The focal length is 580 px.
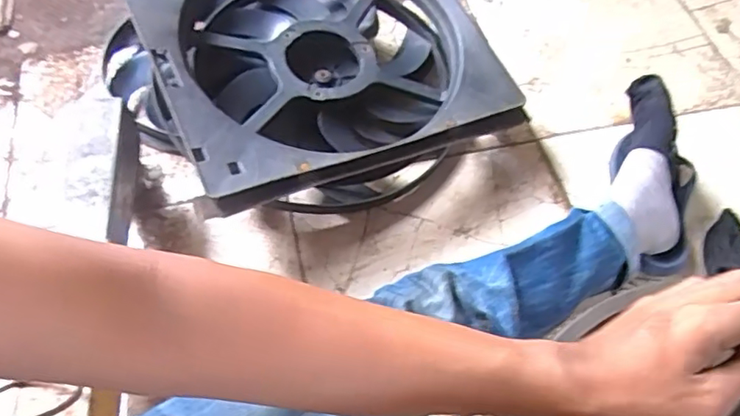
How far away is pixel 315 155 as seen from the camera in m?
0.759

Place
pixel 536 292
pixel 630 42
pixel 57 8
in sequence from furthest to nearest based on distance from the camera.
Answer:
pixel 57 8, pixel 630 42, pixel 536 292

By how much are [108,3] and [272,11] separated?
0.387 metres

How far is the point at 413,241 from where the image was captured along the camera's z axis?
0.841m

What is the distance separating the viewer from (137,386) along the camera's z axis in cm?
29.9

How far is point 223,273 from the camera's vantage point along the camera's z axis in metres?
0.304

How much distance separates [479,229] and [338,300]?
1.856 feet

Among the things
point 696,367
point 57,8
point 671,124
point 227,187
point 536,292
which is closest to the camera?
point 696,367

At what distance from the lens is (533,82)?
3.402 ft

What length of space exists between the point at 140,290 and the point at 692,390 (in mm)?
276

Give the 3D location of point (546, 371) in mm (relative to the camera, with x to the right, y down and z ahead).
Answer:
(97, 90, 304)

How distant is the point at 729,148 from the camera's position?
2.966 feet

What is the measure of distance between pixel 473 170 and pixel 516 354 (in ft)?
2.062

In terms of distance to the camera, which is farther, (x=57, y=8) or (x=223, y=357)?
(x=57, y=8)

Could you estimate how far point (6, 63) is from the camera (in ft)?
3.558

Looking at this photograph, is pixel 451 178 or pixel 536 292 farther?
pixel 451 178

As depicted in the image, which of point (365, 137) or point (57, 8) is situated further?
point (57, 8)

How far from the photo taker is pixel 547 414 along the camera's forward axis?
307 mm

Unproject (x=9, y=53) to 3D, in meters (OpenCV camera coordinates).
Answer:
(-0.633, -0.266, 1.098)

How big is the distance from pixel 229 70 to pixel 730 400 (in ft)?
2.981

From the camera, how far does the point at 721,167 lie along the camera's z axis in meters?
0.878

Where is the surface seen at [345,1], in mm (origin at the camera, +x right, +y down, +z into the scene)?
(-39, -348, 1049)

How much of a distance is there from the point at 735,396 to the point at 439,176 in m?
0.653
